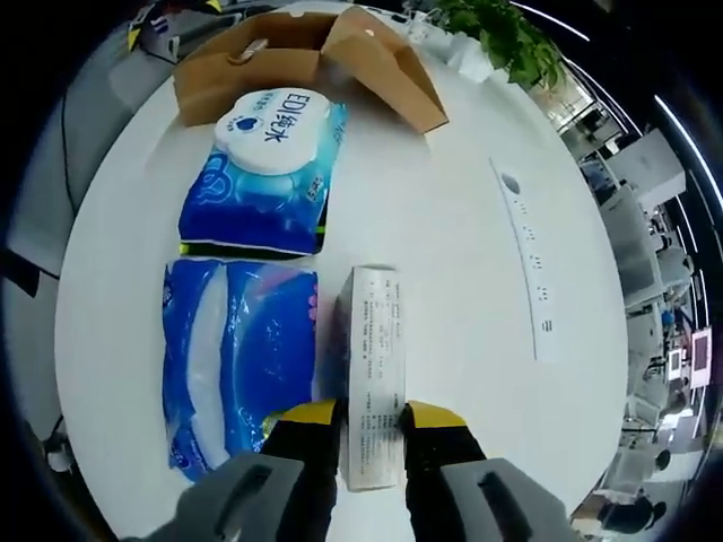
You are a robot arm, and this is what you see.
<question>Is the gap between the camera and the surface at (386, 407) smaller than 50 millimetres?
1. Yes 2. No</question>
<answer>2. No</answer>
<question>Looking at this photo, is the surface at (311, 372) or the surface at (410, 392) farther from where the picture was taken?
1. the surface at (410, 392) 2. the surface at (311, 372)</question>
<answer>1. the surface at (410, 392)</answer>
<question>i need the depth for the surface at (299, 178)
1. 66 millimetres 2. 35 millimetres 3. 19 millimetres 4. 122 millimetres</question>
<answer>4. 122 millimetres</answer>
<question>does the surface at (512, 160) sit closer to the lens than the surface at (383, 302) does
1. Yes 2. No</question>
<answer>2. No</answer>
<question>distance from camera to the surface at (379, 212)?
1. 336 millimetres 2. 203 millimetres</question>
<answer>2. 203 millimetres</answer>
<question>I'm wondering how far the surface at (512, 160) is from the surface at (386, 407).
1. 429 millimetres 2. 848 millimetres 3. 603 millimetres</question>
<answer>1. 429 millimetres</answer>
